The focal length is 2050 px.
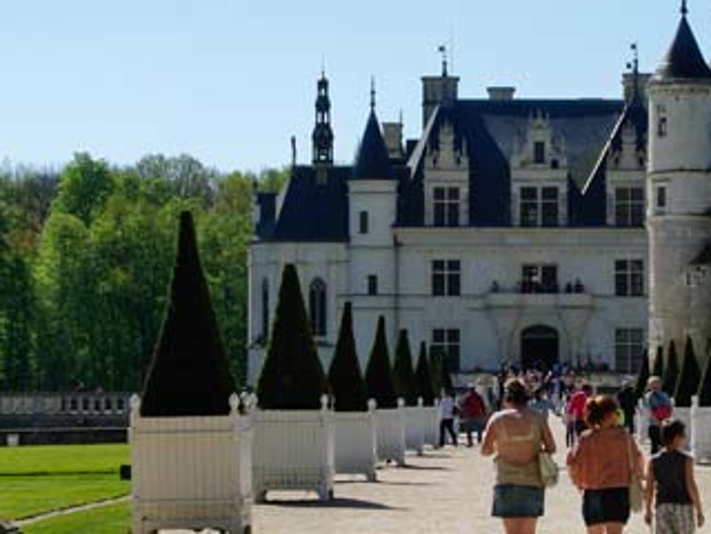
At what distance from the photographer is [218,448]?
17361 mm

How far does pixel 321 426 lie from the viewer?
76.5 feet

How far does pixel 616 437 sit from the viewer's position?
13592mm

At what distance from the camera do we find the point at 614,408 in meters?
13.2

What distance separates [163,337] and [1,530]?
36.4 ft

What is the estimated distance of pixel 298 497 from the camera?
2432 cm

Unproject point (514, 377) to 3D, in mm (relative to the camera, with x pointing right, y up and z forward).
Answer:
(1149, -796, 14807)

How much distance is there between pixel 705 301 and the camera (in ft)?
222

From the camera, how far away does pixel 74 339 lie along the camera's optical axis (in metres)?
80.1

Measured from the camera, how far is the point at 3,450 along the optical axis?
1687 inches

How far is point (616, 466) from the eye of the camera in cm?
1339

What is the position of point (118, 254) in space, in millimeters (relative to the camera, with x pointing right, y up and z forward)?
(-8980, 431, 79779)

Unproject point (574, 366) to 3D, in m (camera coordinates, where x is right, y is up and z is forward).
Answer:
(8.42, -3.80, 78.52)

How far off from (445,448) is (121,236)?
1442 inches
